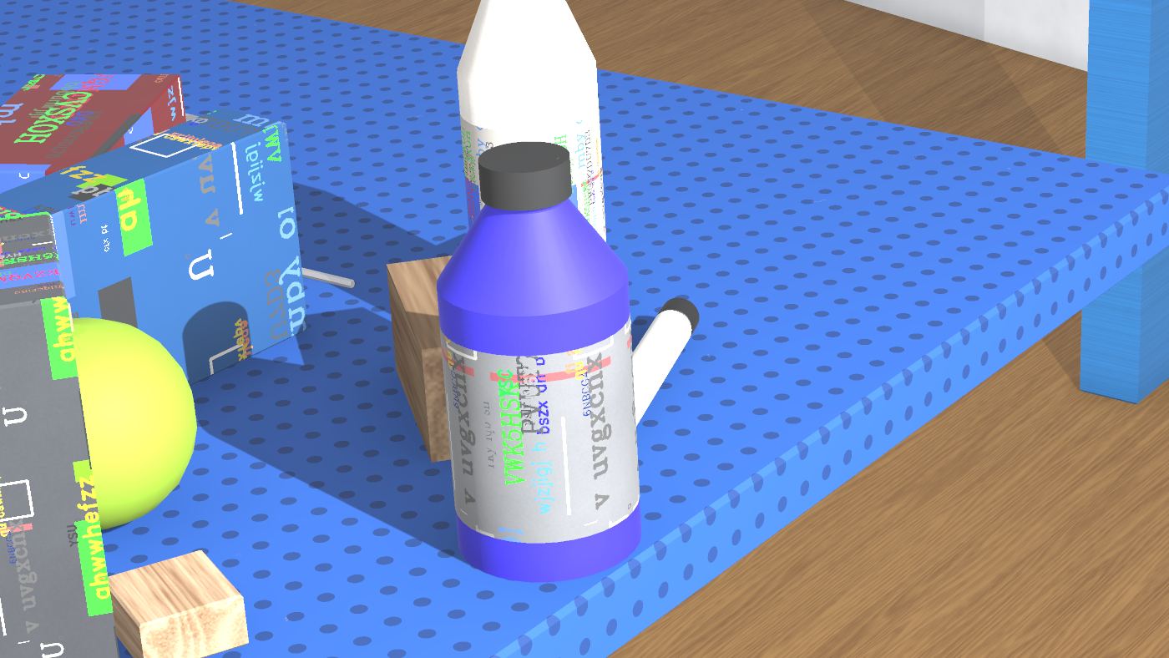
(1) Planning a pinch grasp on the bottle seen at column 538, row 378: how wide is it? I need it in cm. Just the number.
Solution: 6.3
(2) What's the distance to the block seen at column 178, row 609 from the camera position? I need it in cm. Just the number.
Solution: 82.7
